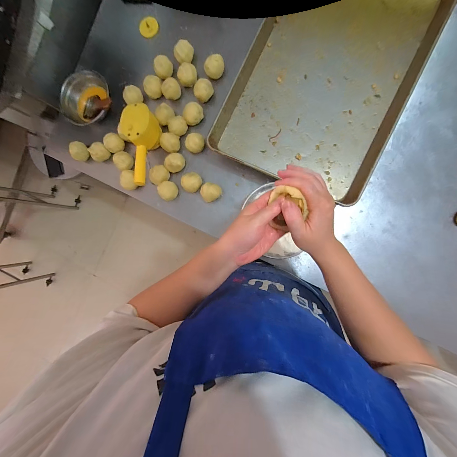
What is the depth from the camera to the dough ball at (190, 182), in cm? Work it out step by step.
Edge pixels: (180, 182), (202, 182)
Real span parallel to the image plane ≈ 6.6 cm
Apparent span = 202 − 180 = 22 px
Focal length ≈ 210 px
Depth = focal length × real span ÷ apparent span = 210 × 6.6 ÷ 22 = 63.0 cm
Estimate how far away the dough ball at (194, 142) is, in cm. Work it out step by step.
Edge pixels: (194, 132), (194, 153)
Real span parallel to the image plane ≈ 6.1 cm
Apparent span = 153 − 132 = 21 px
Depth = focal length × real span ÷ apparent span = 210 × 6.1 ÷ 21 = 61.0 cm
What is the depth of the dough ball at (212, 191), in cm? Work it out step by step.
Edge pixels: (199, 192), (222, 192)
Real span parallel to the image plane ≈ 6.3 cm
Apparent span = 222 − 199 = 23 px
Depth = focal length × real span ÷ apparent span = 210 × 6.3 ÷ 23 = 57.5 cm
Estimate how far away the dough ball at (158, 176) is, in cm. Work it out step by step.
Edge pixels: (148, 175), (170, 175)
Real span parallel to the image plane ≈ 6.5 cm
Apparent span = 170 − 148 = 22 px
Depth = focal length × real span ÷ apparent span = 210 × 6.5 ÷ 22 = 62.0 cm
